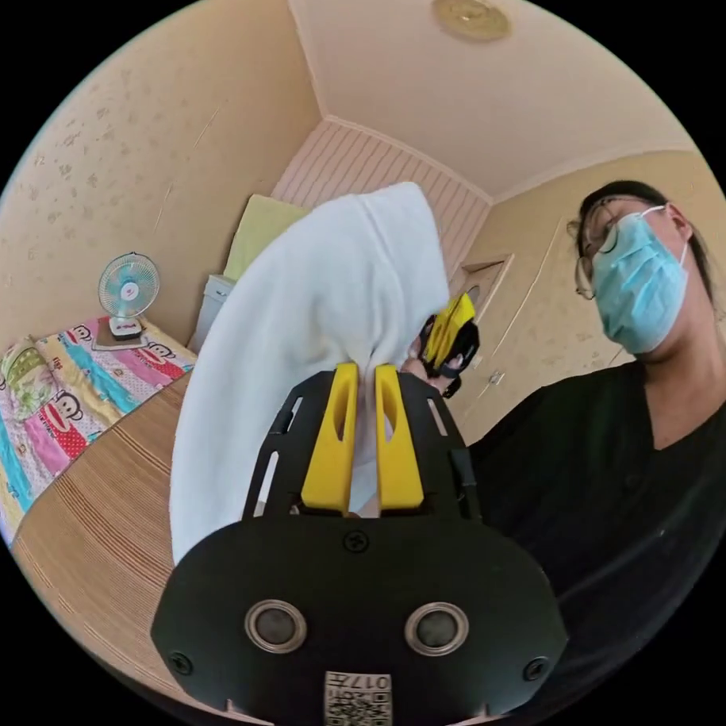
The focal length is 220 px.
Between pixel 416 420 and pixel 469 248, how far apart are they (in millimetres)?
2727

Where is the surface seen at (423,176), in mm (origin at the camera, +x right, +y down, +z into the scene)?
(655, -2072, 1927)

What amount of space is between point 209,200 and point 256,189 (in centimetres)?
63.9

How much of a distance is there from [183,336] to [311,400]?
2226mm

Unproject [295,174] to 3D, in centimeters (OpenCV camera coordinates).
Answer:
(-72.8, -200.3, 183.4)

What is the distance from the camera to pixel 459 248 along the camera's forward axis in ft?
7.093

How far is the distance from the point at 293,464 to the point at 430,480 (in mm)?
46

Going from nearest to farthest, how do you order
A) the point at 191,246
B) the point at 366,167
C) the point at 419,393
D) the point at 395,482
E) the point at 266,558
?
the point at 266,558 → the point at 395,482 → the point at 419,393 → the point at 191,246 → the point at 366,167

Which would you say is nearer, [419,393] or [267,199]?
[419,393]

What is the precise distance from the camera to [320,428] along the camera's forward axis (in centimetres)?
8.3

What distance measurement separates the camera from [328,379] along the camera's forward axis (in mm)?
107

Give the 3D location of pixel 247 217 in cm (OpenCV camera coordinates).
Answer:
(-104.5, -131.4, 163.0)

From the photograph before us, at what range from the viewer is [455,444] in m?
0.076

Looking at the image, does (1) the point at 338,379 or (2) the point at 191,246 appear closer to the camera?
(1) the point at 338,379

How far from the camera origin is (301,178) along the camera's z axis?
1851 millimetres

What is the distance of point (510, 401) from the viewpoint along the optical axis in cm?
100.5

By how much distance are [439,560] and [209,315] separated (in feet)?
7.271

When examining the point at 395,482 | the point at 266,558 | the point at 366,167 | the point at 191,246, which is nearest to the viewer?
the point at 266,558

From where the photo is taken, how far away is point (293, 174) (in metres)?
1.834

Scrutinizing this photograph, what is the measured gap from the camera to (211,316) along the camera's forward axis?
170.2cm

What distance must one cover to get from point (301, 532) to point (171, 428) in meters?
0.887

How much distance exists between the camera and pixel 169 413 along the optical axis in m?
0.645
